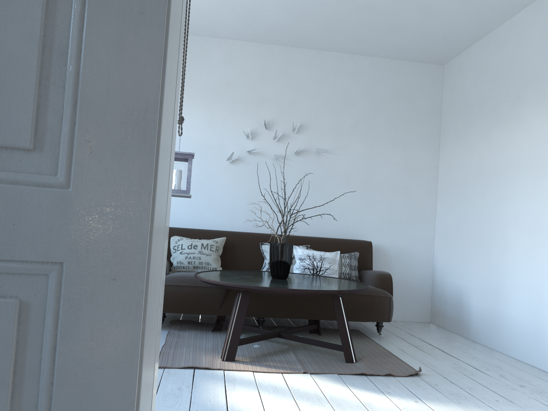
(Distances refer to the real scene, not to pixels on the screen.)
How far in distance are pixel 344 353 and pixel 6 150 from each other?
9.30ft

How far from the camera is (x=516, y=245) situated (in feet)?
12.3

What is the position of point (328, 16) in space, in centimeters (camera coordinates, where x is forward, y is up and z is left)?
(426, 177, -49)

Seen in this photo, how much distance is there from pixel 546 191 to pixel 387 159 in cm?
185

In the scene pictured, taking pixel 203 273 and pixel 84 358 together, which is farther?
pixel 203 273

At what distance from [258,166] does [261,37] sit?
1304 millimetres

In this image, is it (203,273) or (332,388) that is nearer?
(332,388)

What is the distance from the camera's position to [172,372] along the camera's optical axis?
2.75 meters

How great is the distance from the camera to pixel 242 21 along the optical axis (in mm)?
4464

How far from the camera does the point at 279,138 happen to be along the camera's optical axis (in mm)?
4937

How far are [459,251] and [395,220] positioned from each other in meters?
0.75

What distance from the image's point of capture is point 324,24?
14.5 ft

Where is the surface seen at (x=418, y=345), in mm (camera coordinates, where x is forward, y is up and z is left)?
(3910, -1081, -1188)

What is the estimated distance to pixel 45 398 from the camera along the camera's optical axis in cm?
72

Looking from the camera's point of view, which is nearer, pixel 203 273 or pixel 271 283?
pixel 271 283

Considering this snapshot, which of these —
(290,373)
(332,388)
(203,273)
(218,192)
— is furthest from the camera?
(218,192)

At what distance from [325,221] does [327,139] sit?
864 mm

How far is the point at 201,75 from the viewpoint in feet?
15.9

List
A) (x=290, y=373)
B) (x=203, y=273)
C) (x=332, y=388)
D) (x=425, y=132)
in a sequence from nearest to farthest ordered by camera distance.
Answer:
(x=332, y=388) → (x=290, y=373) → (x=203, y=273) → (x=425, y=132)

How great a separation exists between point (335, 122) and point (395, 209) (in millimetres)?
1125

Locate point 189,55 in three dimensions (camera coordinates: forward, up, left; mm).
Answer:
(4839, 1620, 865)

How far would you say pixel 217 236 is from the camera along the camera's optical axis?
4576 mm

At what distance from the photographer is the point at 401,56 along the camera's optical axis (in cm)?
505
